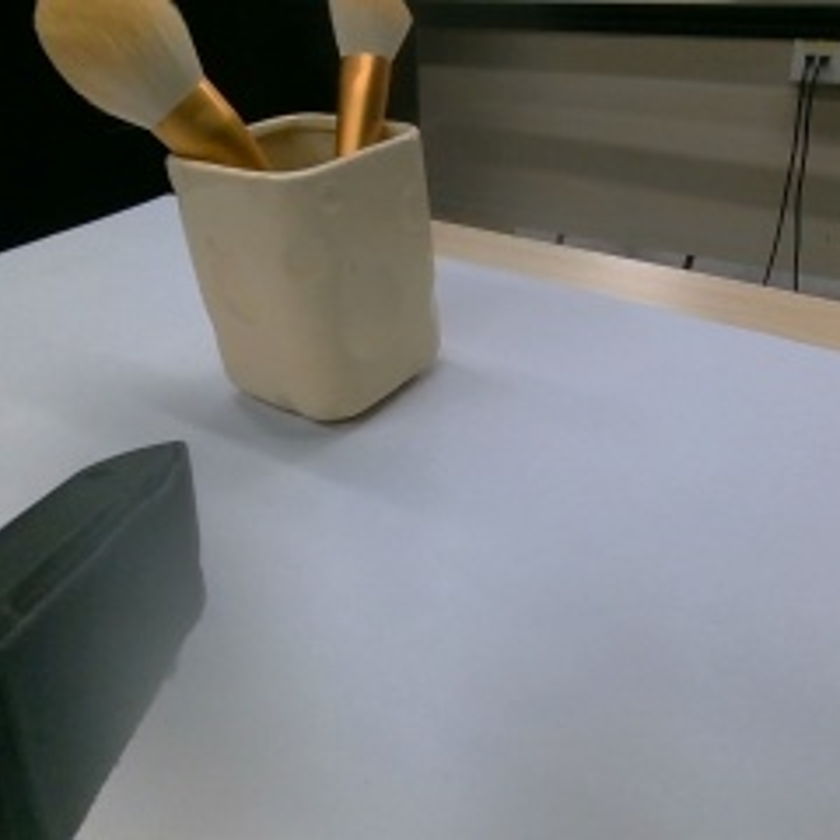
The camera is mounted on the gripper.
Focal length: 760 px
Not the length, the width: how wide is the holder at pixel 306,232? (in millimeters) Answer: 95
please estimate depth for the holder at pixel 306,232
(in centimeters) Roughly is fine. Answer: 27
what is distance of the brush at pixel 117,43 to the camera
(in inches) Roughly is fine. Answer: 10
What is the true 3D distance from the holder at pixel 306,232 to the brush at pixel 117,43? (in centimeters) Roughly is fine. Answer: 9
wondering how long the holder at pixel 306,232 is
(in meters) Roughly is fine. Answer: 0.14
